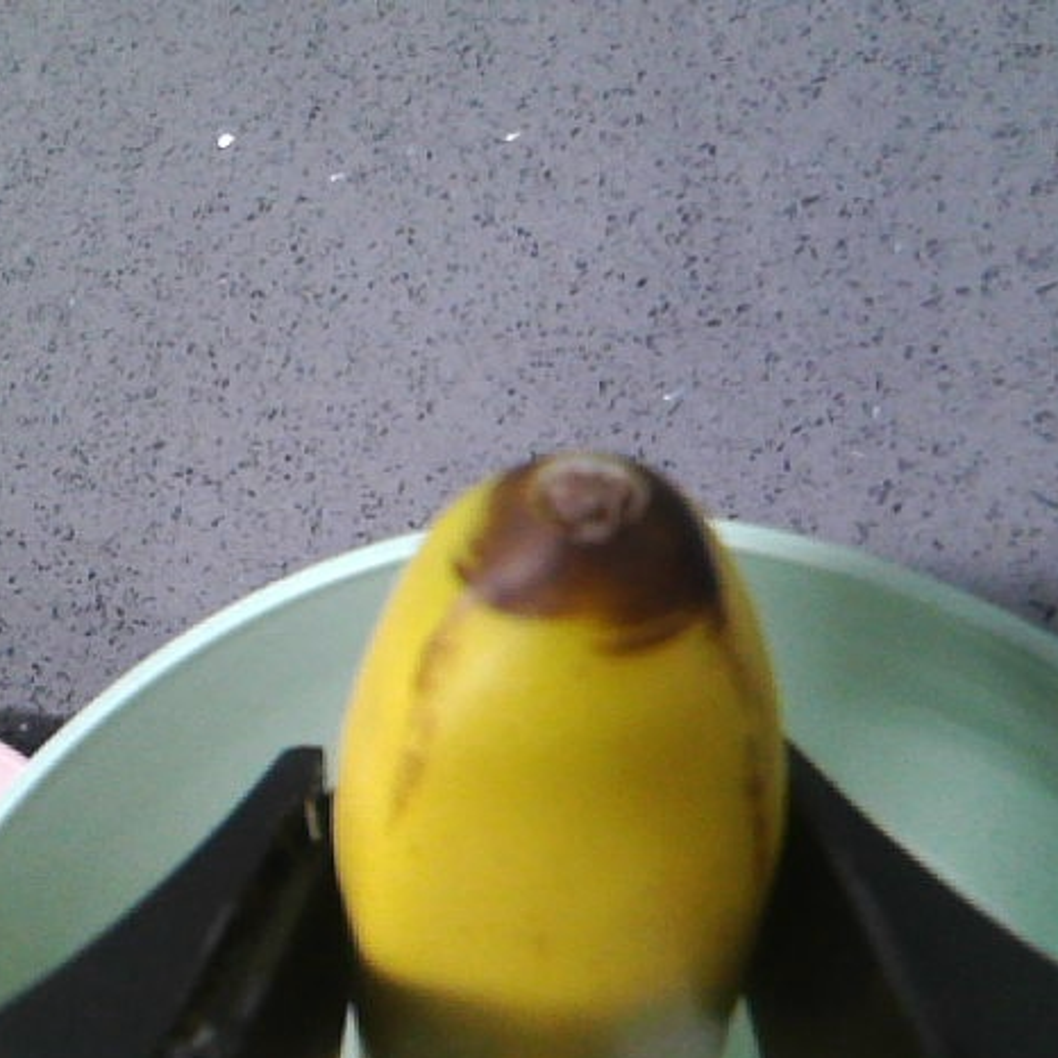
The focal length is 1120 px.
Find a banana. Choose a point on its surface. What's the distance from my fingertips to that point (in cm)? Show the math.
Where the fingertips would meet: pixel (541, 825), depth ≈ 11.7 cm
Banana: pixel (557, 795), depth ≈ 7.9 cm
Forward = object depth − fingertip depth = 7.9 − 11.7 = -3.8 cm
Right of the fingertips ≈ 0.0 cm
Down from the fingertips ≈ -1.2 cm
Straight-line distance = √(forward² + right² + down²) = √((-3.8)² + 0.0² + (-1.2)²) = 4.0 cm
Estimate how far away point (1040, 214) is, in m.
0.25
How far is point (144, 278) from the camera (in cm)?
33.6
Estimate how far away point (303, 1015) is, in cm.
8.4
